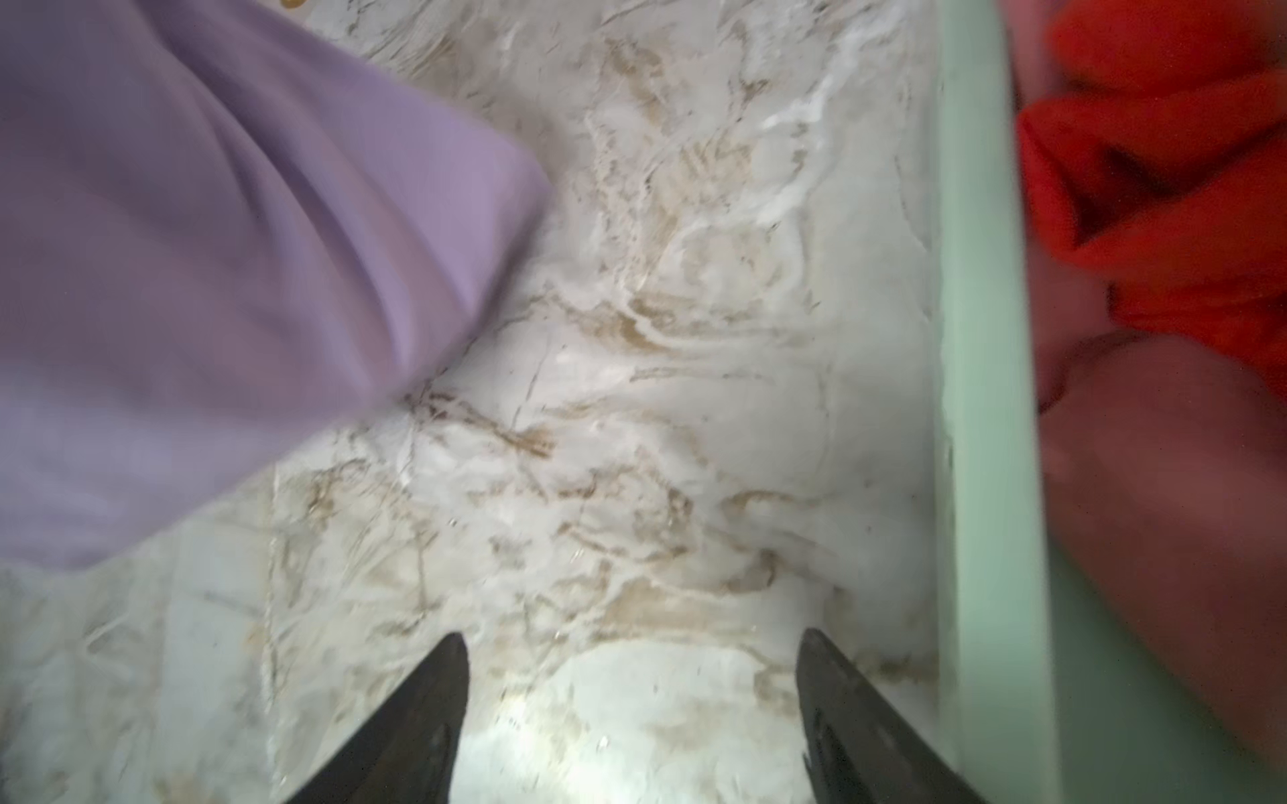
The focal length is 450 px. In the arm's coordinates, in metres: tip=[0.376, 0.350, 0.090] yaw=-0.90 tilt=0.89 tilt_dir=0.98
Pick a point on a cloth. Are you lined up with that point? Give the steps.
Cloth: at (265, 224)
Spot straight below the gripper: (700, 625)
Error right in the picture ≈ -0.109 m
Error up in the picture ≈ 0.112 m
Picture right, in the arm's axes = (cos(yaw), sin(yaw)) = (cos(-0.90), sin(-0.90)) = (0.622, -0.783)
Picture up, in the arm's axes = (-sin(yaw), cos(yaw)) = (0.783, 0.622)
Move = error right · picture right + error up · picture up = -0.109 · (0.622, -0.783) + 0.112 · (0.783, 0.622) = (0.020, 0.155) m
Target = tip + move = (0.376, 0.350) + (0.020, 0.155) = (0.396, 0.505) m
Length of the move = √(0.020² + 0.155²) = 0.156 m
Lined up (within 0.02 m)? 0.156 ≥ 0.02, so no
